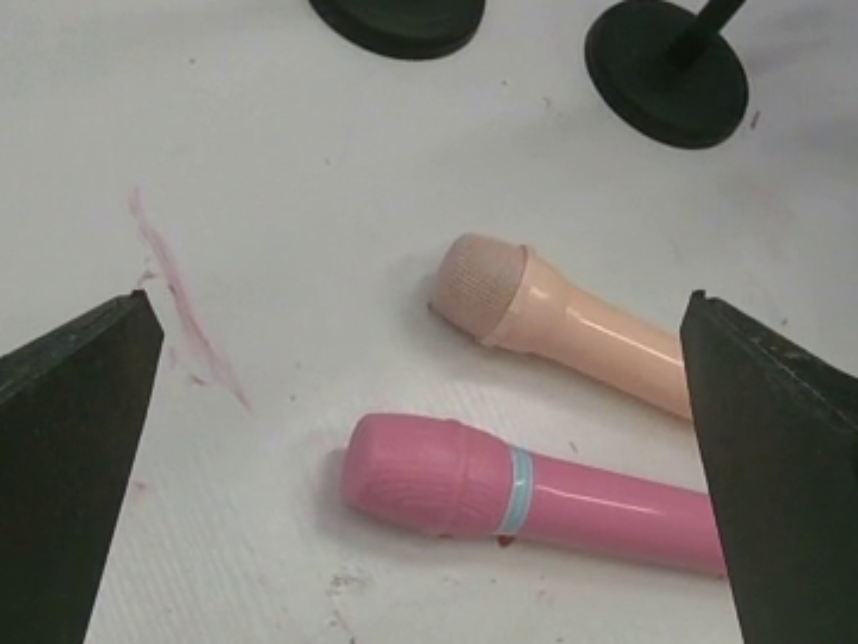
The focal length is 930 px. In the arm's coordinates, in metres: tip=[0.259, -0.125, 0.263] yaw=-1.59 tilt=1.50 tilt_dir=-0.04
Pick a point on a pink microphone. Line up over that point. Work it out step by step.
Pink microphone: pixel (429, 476)
Where the gripper would land: (219, 624)
Error right in the picture ≈ 0.066 m
Error up in the picture ≈ 0.049 m
Picture right, in the arm's axes = (cos(yaw), sin(yaw)) = (cos(-1.59), sin(-1.59)) = (-0.019, -1.000)
Picture up, in the arm's axes = (-sin(yaw), cos(yaw)) = (1.000, -0.019)
Move = error right × picture right + error up × picture up = 0.066 × (-0.019, -1.000) + 0.049 × (1.000, -0.019) = (0.048, -0.067) m
New position = tip + move = (0.259, -0.125) + (0.048, -0.067) = (0.307, -0.192) m
Distance to move = √(0.048² + (-0.067)²) = 0.082 m
Lined up already (within 0.02 m)? 0.082 ≥ 0.02, so no
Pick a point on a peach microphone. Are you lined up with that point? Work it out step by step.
Peach microphone: pixel (502, 293)
Where the gripper would land: (219, 624)
Error right in the picture ≈ 0.096 m
Error up in the picture ≈ 0.132 m
Picture right, in the arm's axes = (cos(yaw), sin(yaw)) = (cos(-1.59), sin(-1.59)) = (-0.019, -1.000)
Picture up, in the arm's axes = (-sin(yaw), cos(yaw)) = (1.000, -0.019)
Move = error right × picture right + error up × picture up = 0.096 × (-0.019, -1.000) + 0.132 × (1.000, -0.019) = (0.130, -0.099) m
New position = tip + move = (0.259, -0.125) + (0.130, -0.099) = (0.389, -0.224) m
Distance to move = √(0.130² + (-0.099)²) = 0.163 m
Lined up (within 0.02 m)? 0.163 ≥ 0.02, so no
